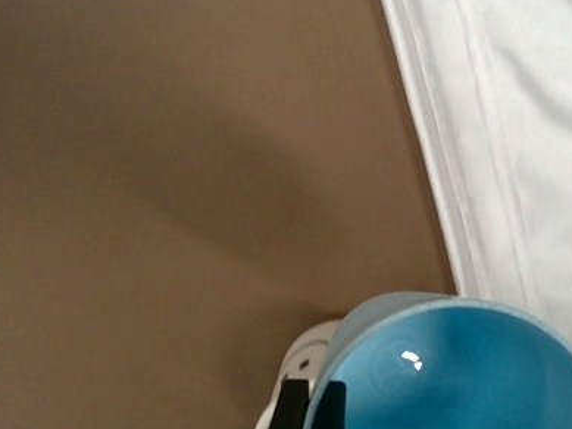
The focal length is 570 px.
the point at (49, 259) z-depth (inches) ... 13.7
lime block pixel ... no lime block in view
